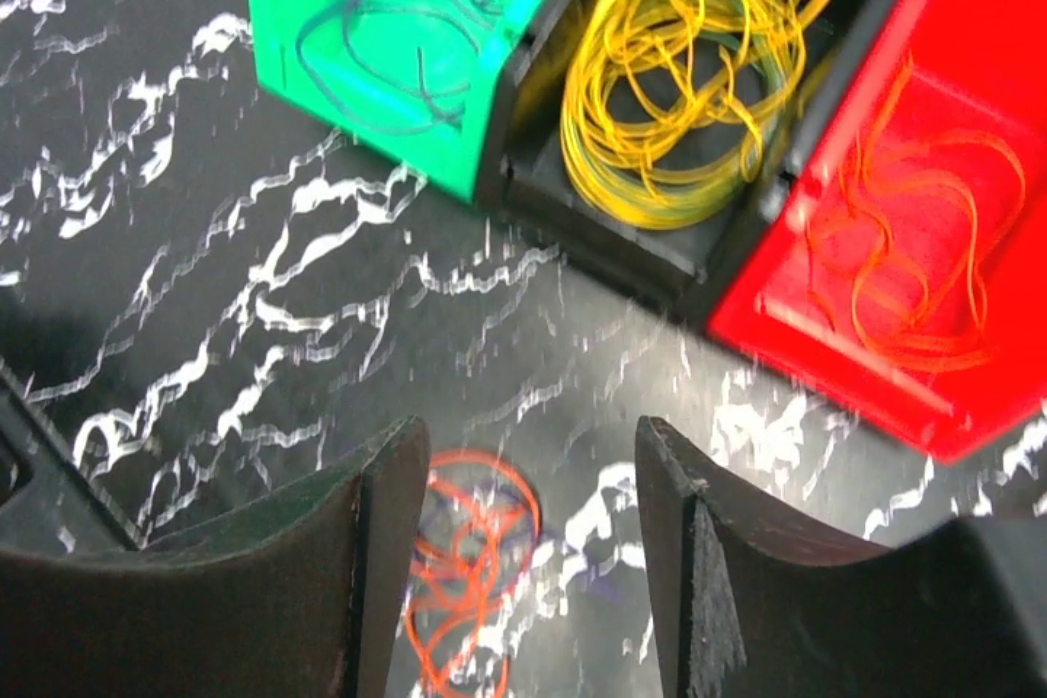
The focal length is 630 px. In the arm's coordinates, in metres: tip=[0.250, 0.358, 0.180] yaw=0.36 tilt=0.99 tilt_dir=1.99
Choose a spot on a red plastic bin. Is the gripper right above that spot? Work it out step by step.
Red plastic bin: pixel (1046, 73)
Where the gripper would land: (573, 429)
Error right in the picture ≈ 0.208 m
Error up in the picture ≈ 0.150 m
Picture right, in the arm's axes = (cos(yaw), sin(yaw)) = (cos(0.36), sin(0.36)) = (0.936, 0.352)
Picture up, in the arm's axes = (-sin(yaw), cos(yaw)) = (-0.352, 0.936)
Move = error right × picture right + error up × picture up = 0.208 × (0.936, 0.352) + 0.150 × (-0.352, 0.936) = (0.142, 0.214) m
Target = tip + move = (0.250, 0.358) + (0.142, 0.214) = (0.392, 0.572) m
Distance to move = √(0.142² + 0.214²) = 0.257 m
Lined up (within 0.02 m)? 0.257 ≥ 0.02, so no
